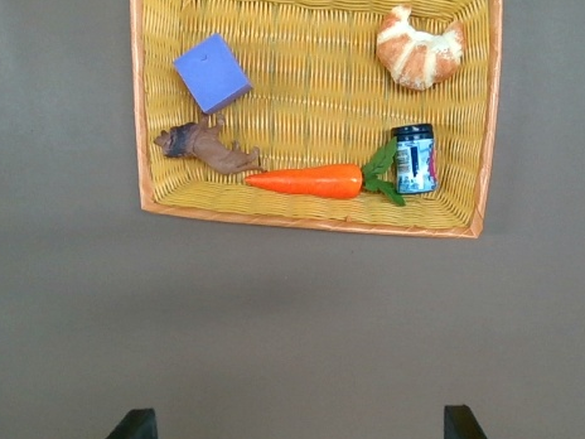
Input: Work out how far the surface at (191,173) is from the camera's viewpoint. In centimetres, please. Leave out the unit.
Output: 61.5
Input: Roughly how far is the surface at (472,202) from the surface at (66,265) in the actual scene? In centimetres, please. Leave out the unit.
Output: 52.3
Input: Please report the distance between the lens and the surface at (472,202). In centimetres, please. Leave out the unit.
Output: 55.1
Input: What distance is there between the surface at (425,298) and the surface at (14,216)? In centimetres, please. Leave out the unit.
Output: 54.4
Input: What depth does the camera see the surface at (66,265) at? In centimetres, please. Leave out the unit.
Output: 66.4
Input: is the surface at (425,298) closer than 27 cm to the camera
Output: No.
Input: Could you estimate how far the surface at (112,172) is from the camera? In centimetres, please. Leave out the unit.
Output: 63.9
